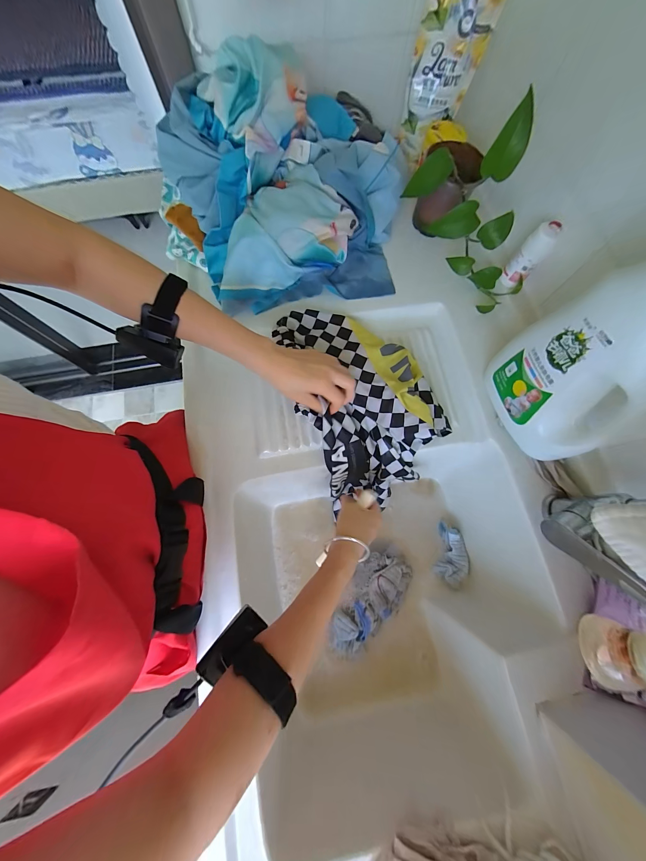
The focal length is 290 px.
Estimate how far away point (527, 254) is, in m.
0.464
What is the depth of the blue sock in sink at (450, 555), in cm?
55.4
